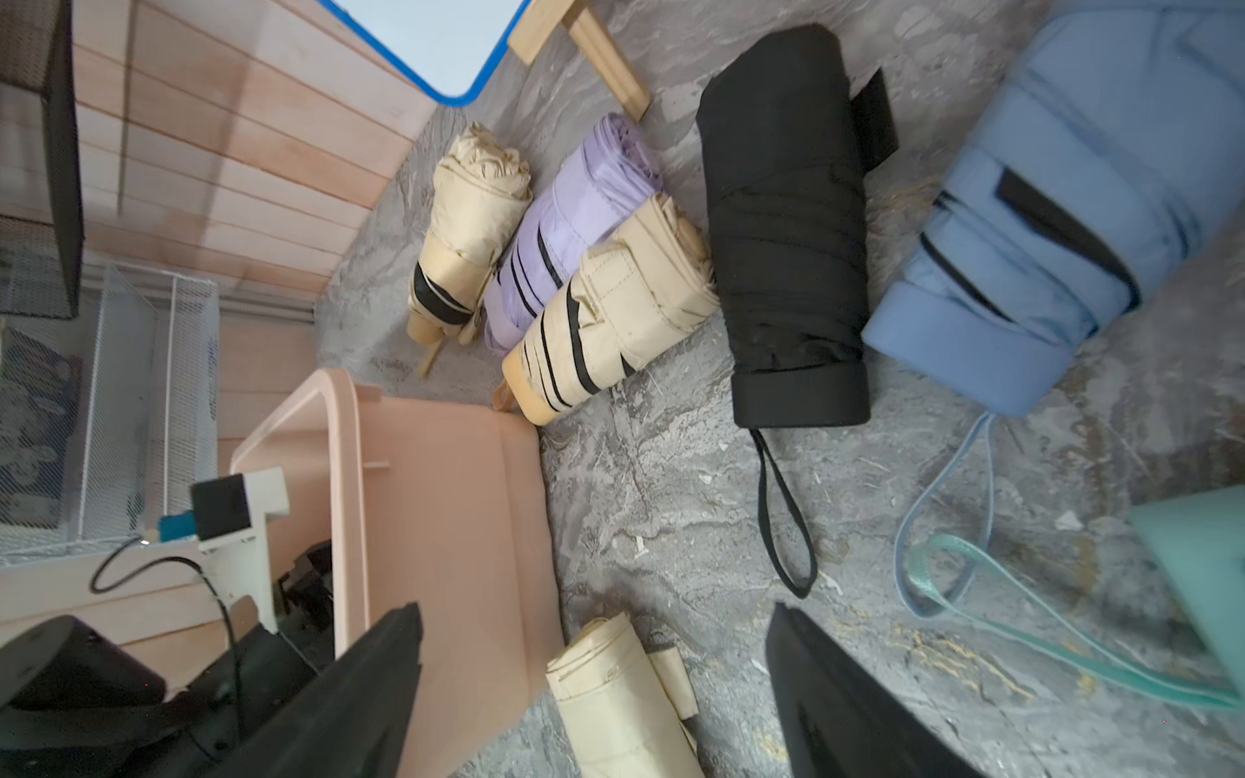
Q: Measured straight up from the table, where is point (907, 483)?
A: approx. 0.0 centimetres
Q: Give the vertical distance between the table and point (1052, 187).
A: approx. 3.6 centimetres
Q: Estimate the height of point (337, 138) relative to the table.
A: approx. 5.3 centimetres
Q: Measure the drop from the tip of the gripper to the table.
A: approx. 13.9 centimetres
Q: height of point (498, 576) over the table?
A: approx. 5.7 centimetres
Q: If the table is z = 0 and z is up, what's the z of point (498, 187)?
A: approx. 3.9 centimetres
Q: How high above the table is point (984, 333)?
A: approx. 2.8 centimetres
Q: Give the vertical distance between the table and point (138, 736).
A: approx. 20.0 centimetres
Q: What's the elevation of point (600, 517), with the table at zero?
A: approx. 0.0 centimetres
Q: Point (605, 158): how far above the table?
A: approx. 4.6 centimetres
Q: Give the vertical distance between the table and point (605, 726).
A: approx. 4.1 centimetres
